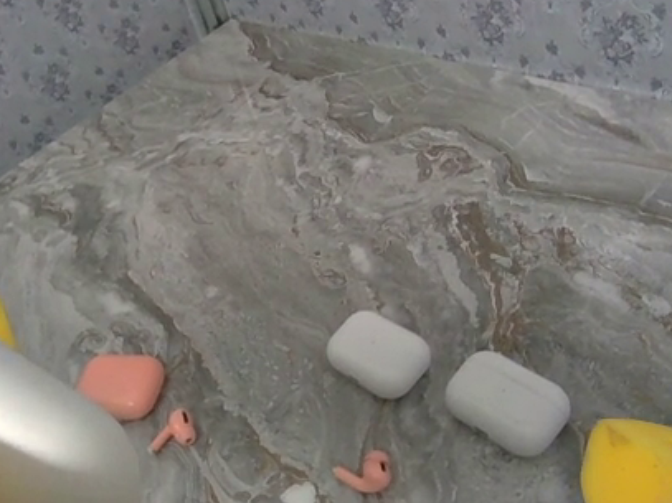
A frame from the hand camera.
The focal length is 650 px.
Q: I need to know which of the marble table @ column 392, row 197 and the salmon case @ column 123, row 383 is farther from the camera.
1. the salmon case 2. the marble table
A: 2
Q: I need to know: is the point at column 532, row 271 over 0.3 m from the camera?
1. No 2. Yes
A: 2
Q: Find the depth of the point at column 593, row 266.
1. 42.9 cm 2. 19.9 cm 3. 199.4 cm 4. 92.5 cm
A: 1
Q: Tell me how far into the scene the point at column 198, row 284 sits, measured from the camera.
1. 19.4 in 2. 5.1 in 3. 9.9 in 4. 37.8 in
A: 1
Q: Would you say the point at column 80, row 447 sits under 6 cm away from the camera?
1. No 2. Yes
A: 1
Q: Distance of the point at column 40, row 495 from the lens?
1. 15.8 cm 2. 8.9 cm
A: 2
